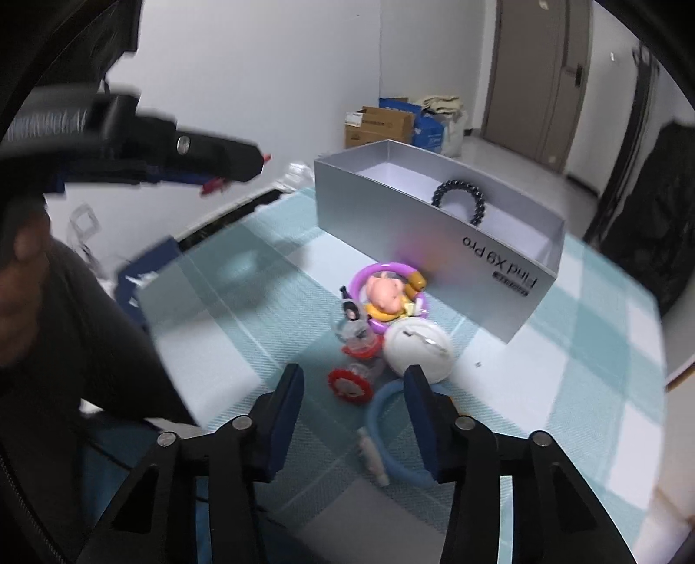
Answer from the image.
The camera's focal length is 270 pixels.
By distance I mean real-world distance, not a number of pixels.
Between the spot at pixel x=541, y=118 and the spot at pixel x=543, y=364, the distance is 97.4 in.
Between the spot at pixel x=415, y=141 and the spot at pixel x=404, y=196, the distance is 46.7 in.
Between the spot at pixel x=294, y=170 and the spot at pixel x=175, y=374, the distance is 39.5 in.
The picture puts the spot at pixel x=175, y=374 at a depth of 5.2 in.
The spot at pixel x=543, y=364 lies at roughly 5.6 in from the camera.
